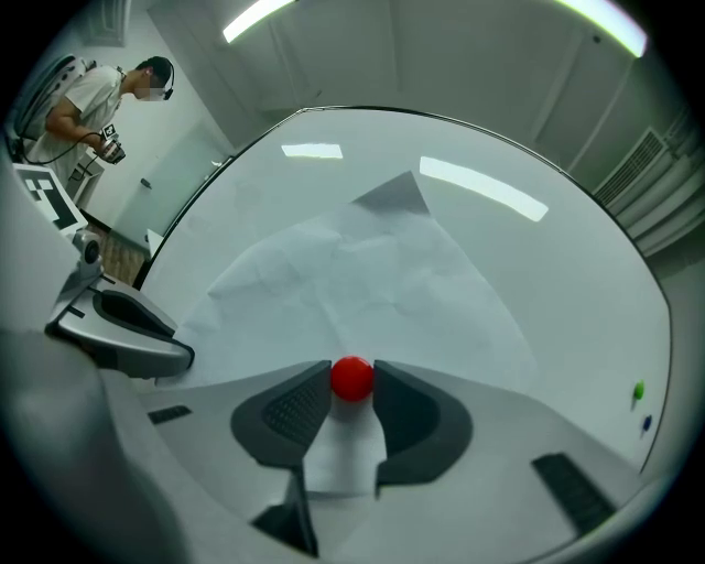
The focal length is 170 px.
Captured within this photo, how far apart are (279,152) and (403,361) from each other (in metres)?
0.355

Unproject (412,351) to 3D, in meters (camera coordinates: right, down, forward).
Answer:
(0.040, 0.049, 0.104)

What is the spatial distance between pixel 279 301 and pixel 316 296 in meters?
0.033

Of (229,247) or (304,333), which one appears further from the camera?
(229,247)

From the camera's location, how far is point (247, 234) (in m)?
0.172

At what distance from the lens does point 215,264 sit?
0.166m

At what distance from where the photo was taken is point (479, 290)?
10.9cm

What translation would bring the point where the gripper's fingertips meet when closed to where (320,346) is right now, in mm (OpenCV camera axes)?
(-17, -5, 8)

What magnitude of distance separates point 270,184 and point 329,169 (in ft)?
0.289

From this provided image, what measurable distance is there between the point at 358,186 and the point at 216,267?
0.188 m

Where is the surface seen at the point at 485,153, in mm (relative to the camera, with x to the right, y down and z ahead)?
(188, -179, 164)

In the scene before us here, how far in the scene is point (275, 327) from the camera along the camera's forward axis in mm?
122

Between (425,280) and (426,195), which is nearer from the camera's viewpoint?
(425,280)

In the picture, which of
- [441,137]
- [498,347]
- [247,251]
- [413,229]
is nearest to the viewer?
[498,347]

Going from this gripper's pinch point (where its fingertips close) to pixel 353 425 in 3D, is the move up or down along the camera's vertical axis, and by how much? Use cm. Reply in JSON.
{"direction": "down", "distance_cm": 4.6}

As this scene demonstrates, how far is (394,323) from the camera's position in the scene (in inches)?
4.43

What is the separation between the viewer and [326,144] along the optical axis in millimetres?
218

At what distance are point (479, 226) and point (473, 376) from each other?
0.126 m

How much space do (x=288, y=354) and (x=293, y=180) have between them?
0.676 ft

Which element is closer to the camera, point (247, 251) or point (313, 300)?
point (313, 300)

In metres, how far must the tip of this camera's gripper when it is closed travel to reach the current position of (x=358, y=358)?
0.013

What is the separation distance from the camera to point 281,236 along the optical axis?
0.519ft

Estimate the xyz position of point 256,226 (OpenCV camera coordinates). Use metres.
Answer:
(-0.113, -0.062, 0.174)

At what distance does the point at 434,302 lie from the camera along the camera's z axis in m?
0.112

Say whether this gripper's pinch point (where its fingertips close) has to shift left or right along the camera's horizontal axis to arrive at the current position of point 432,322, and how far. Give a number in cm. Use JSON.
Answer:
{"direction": "right", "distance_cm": 6.3}

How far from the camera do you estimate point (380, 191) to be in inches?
5.84

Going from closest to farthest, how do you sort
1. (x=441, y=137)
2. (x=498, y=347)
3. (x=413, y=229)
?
(x=498, y=347) → (x=413, y=229) → (x=441, y=137)
